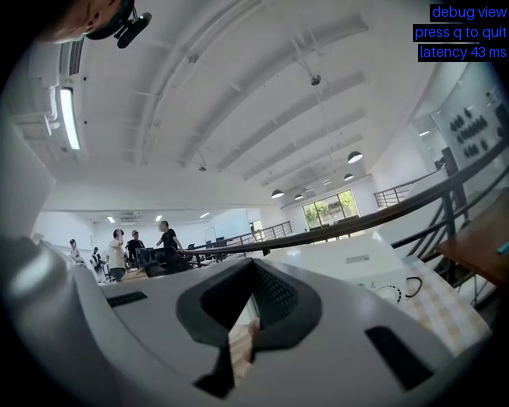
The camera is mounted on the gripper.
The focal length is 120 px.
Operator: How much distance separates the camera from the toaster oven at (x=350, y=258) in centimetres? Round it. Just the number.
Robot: 20
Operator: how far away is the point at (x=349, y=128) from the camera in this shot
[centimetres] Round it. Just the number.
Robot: 319
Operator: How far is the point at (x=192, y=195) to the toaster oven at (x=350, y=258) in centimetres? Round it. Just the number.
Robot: 438
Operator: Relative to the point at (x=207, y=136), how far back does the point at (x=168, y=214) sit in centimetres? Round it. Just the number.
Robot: 158
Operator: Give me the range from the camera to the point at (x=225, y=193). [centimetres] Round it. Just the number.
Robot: 479
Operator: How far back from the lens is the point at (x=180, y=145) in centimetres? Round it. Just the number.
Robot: 274
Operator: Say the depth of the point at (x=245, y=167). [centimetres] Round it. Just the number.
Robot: 494
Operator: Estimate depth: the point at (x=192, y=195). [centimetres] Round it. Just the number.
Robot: 385
